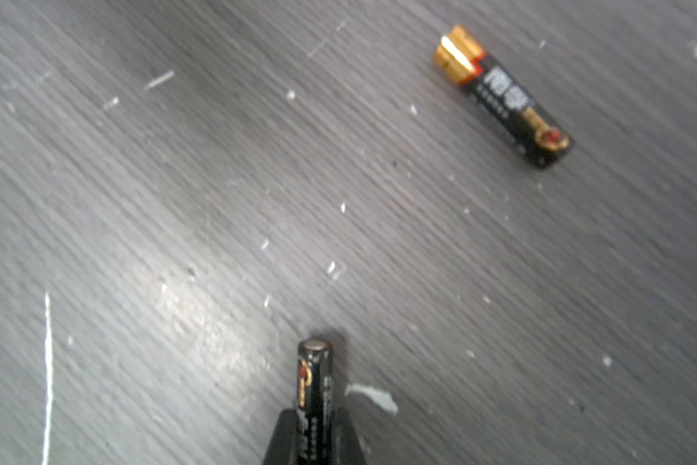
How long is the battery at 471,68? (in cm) 4.3 cm
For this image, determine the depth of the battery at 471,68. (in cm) 8.7 cm
